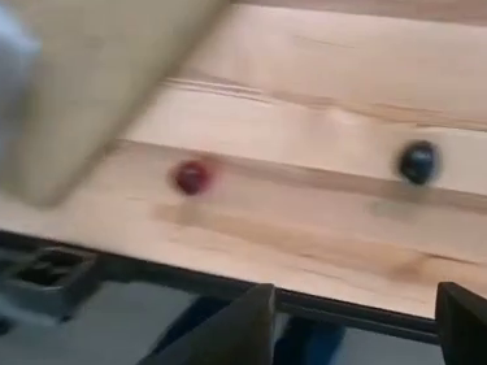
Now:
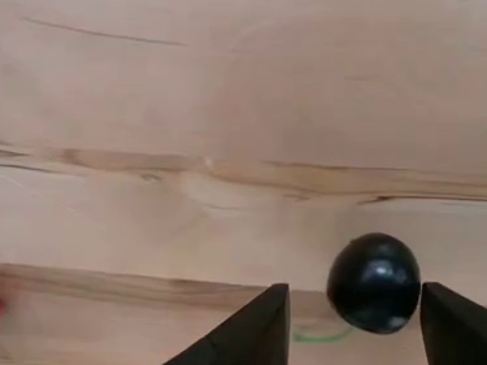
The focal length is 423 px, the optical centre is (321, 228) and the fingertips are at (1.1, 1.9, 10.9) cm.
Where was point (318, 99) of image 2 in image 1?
[401, 74]
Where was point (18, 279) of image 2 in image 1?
[225, 164]
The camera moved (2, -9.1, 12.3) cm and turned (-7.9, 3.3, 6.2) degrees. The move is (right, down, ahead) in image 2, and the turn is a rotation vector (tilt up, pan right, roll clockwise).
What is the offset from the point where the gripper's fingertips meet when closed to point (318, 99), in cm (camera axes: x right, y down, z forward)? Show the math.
Same point in image 1: (401, 74)
Lens distortion: small
With the camera's turn undone = (401, 74) rotated by (7.9, -3.3, -6.2) degrees = (359, -1)
Shift in y = -1 − 99 = -100 px
Pixels from centre = -1 − 228 = -229 px
Depth = (focal length × move down − pixels from centre × move ahead) ÷ shift = (423 × (-9.1) − (-229) × 12.3) ÷ (-100) = (-3849.3 − (-2816.7)) ÷ (-100) = -1032.6 ÷ (-100) = 10.3 cm
Right of the camera = (x − centre x) × depth ÷ focal length = (318 − 321) × 10.3 ÷ 423 = -0.1 cm
Down from the camera = (y − centre y) × depth ÷ focal length = (99 − 228) × 10.3 ÷ 423 = -3.1 cm
From the fingertips = (right, down, depth) − fingertips = (-0.1, -3.1, 10.3) − (1.1, 1.9, 10.9) = (-1.2, -5.0, -0.6) cm
If I closed now, would that point be between the fingertips? no
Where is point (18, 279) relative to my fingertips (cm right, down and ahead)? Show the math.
Same point in image 1: (225, 164)
Lens distortion: small
With the camera's turn undone = (225, 164) rotated by (7.9, -3.3, -6.2) degrees = (186, 114)
Shift in x = 186 − 18 = 168 px
Pixels from centre = 186 − 321 = -135 px
Depth = (focal length × move right − pixels from centre × move ahead) ÷ shift = (423 × 2 − (-135) × 12.3) ÷ 168 = (846 − (-1660.5)) ÷ 168 = 2506.5 ÷ 168 = 14.9 cm
Right of the camera = (x − centre x) × depth ÷ focal length = (18 − 321) × 14.9 ÷ 423 = -10.7 cm
Down from the camera = (y − centre y) × depth ÷ focal length = (279 − 228) × 14.9 ÷ 423 = 1.8 cm
From the fingertips = (right, down, depth) − fingertips = (-10.7, 1.8, 14.9) − (1.1, 1.9, 10.9) = (-11.8, -0.1, 4.0) cm
If I closed now, would that point be between the fingertips? no
